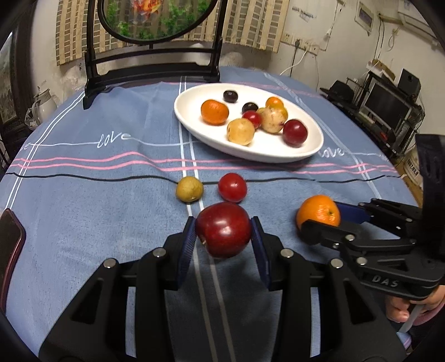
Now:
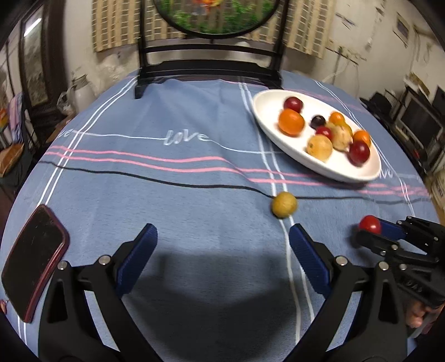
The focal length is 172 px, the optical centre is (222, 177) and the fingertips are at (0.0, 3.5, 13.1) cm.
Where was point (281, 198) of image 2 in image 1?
[181, 182]
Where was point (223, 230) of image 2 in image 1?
[131, 216]
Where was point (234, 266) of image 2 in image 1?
[136, 248]
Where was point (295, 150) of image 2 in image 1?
[208, 138]
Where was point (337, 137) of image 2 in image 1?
[266, 119]
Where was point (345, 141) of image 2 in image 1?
[275, 122]
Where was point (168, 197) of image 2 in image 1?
[92, 190]
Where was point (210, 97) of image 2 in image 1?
[144, 99]
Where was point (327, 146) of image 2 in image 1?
[244, 128]
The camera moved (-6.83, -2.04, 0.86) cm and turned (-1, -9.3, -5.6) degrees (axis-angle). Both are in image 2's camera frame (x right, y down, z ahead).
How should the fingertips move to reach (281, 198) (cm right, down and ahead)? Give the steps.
Match in image 1: (181, 182)
Lens distortion: small
Corrected for the turn = (181, 182) rotated by (1, 9.3, 5.6) degrees = (209, 176)
Shift in x = 209 - 281 = -72 px
Pixels from centre = 209 - 222 = -13 px
Depth = (focal length · move right - pixels from centre · move ahead) / shift = (172 · (-6.83) - (-13) · 0.86) / (-72) = (-1174.76 - (-11.18)) / (-72) = -1163.58 / (-72) = 16.2 cm
Right of the camera ≈ 5.8 cm
Down from the camera ≈ 2.1 cm
From the fingertips = (right, down, depth) - fingertips = (5.8, 2.1, 16.2) - (0.0, 3.5, 13.1) = (5.8, -1.4, 3.1) cm
Is that point where the fingertips would close? no
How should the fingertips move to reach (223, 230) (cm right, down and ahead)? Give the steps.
Match in image 1: (131, 216)
Lens distortion: too large to triangulate
Depth by eye ≈ 15.0 cm
Right of the camera ≈ 0.1 cm
Down from the camera ≈ 4.8 cm
From the fingertips = (right, down, depth) - fingertips = (0.1, 4.8, 15.0) - (0.0, 3.5, 13.1) = (0.1, 1.3, 1.9) cm
Is that point where the fingertips would close? no
